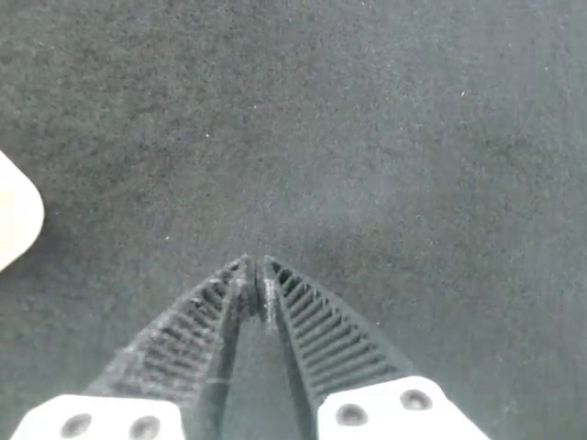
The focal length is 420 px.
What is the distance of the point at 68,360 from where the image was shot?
15.0 cm

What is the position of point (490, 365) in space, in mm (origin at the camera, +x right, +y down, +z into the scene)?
(84, 63, 175)

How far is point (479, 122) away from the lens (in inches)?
7.55

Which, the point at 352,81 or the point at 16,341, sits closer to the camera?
the point at 16,341

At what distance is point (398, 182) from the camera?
18.1 centimetres

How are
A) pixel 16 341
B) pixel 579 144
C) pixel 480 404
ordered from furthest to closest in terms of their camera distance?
pixel 579 144 → pixel 480 404 → pixel 16 341

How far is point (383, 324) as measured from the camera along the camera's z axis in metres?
0.170

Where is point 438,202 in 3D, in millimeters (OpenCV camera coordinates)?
(66, -5, 182)

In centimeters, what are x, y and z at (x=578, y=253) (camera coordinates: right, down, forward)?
(13.2, 1.8, 19.0)

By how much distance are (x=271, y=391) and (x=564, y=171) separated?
0.165 metres

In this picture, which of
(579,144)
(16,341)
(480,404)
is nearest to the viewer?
(16,341)

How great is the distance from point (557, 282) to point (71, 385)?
20.3 centimetres

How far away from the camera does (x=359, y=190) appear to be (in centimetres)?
17.7

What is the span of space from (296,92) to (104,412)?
0.142 meters

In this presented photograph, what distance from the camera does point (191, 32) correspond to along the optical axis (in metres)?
0.176

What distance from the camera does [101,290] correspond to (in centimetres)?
15.5

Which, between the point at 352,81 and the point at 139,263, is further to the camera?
the point at 352,81

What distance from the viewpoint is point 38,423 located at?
0.236 ft

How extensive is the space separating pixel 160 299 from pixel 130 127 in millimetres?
68

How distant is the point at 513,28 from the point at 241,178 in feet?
0.500

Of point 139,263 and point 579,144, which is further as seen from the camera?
point 579,144

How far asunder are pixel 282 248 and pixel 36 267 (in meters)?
0.091

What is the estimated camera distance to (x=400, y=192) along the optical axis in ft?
0.591
